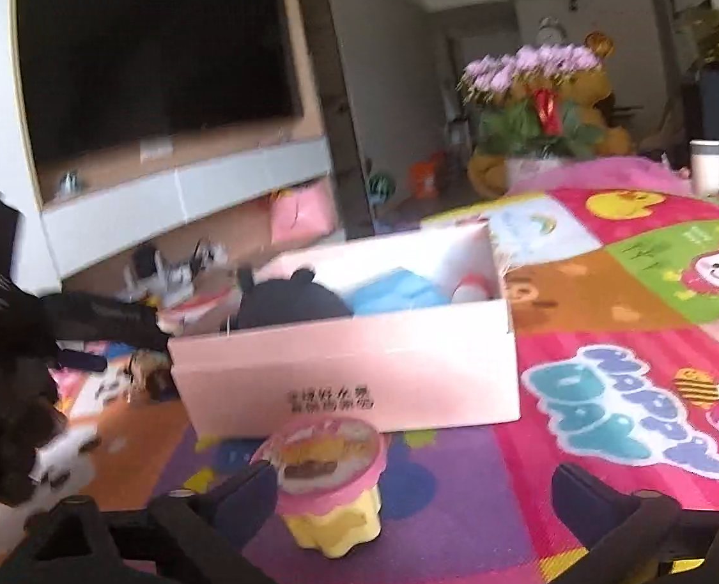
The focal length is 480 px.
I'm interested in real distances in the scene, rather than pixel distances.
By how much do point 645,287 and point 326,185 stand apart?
2229 mm

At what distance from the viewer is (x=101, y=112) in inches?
54.38

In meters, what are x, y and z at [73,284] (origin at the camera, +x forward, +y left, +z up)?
(1.375, 0.950, 0.056)

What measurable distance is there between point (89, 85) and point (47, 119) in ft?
0.702

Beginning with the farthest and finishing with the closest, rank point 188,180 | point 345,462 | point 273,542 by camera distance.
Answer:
1. point 188,180
2. point 273,542
3. point 345,462

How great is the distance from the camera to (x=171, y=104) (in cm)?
167.3

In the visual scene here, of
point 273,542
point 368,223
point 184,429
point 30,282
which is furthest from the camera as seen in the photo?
point 368,223

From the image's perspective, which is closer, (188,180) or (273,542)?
(273,542)

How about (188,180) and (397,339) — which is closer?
(397,339)

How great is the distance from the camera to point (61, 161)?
127.0cm

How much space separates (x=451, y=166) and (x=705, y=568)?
5.393 m

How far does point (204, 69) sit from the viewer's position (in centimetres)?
181.3

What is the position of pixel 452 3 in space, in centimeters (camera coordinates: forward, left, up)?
(482.9, -98.0, 346.1)

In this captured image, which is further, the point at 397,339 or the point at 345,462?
the point at 397,339

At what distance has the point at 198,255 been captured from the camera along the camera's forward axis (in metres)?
2.034

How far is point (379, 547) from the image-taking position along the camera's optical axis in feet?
0.569

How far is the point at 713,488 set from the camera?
153mm

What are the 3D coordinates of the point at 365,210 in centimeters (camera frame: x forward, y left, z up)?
(289.7, -3.4, 50.0)

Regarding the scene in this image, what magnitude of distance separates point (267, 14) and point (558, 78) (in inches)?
66.47

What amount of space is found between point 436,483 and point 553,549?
67 millimetres

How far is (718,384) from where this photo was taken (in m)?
0.234

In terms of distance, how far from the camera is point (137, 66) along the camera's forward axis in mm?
1499

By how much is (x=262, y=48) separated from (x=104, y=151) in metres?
1.085
